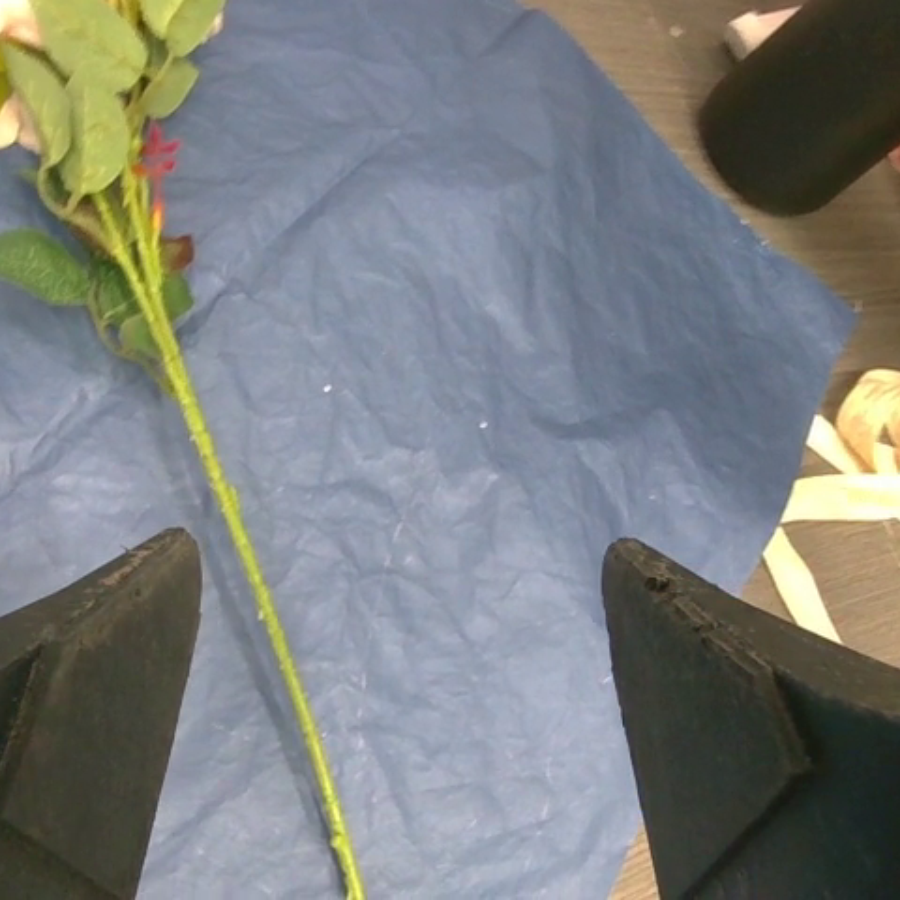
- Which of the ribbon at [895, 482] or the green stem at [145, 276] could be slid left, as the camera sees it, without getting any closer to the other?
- the green stem
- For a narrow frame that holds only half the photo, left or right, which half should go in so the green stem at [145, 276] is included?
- left
